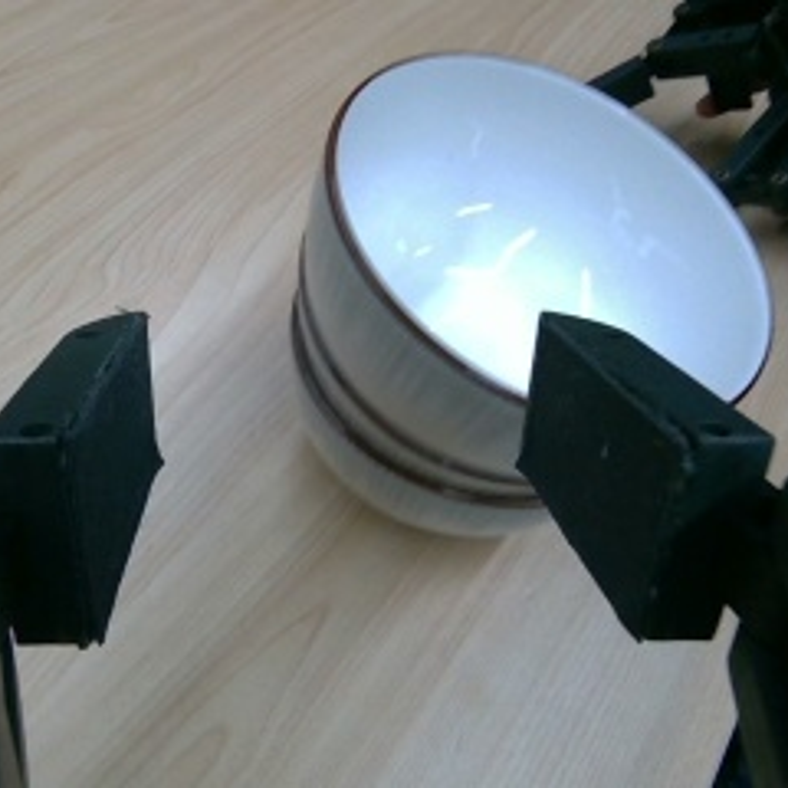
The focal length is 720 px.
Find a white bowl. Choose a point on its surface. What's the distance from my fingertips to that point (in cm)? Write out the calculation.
Where the fingertips would meet: pixel (330, 363), depth ≈ 10.8 cm
White bowl: pixel (490, 182), depth ≈ 20.3 cm
Ahead = object depth - fingertip depth = 20.3 - 10.8 = 9.5 cm
Right of the fingertips ≈ 5.0 cm
Down from the fingertips ≈ -5.6 cm
Total distance = √(ahead² + right² + down²) = √(9.5² + 5.0² + (-5.6)²) = 12.1 cm
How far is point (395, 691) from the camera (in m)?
0.23
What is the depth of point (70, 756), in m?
0.21
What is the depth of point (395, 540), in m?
0.25
